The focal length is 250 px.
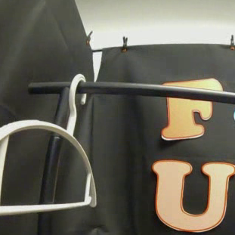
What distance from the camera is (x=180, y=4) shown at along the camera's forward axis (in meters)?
1.765

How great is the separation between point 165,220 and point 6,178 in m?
0.588

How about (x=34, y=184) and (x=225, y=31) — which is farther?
(x=225, y=31)

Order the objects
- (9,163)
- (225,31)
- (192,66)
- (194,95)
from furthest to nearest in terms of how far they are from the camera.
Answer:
(225,31)
(192,66)
(9,163)
(194,95)

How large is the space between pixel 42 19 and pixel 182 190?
837 mm

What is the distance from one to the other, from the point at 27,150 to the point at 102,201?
42.7 centimetres

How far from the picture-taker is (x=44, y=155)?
0.720 meters

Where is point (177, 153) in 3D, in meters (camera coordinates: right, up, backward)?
(0.234, -0.158, -0.907)

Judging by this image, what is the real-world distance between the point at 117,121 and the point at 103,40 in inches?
29.87

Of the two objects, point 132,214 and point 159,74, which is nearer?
point 132,214

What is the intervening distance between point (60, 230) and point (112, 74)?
0.867m

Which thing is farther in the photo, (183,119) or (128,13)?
(128,13)

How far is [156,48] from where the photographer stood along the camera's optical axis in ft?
4.242

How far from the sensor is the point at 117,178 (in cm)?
96.3

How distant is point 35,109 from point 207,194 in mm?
666

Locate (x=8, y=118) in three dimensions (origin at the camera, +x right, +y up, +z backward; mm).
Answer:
(-273, 9, -566)

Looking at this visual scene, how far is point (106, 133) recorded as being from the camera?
1042 millimetres

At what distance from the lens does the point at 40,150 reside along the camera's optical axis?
708mm

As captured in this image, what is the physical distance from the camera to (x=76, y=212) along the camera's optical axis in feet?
2.649

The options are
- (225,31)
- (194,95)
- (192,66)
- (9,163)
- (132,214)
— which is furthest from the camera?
(225,31)

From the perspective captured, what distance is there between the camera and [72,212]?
2.594 feet

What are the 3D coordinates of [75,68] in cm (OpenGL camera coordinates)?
(-18.0, 23.5, -98.7)

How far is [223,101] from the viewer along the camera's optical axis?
308 millimetres
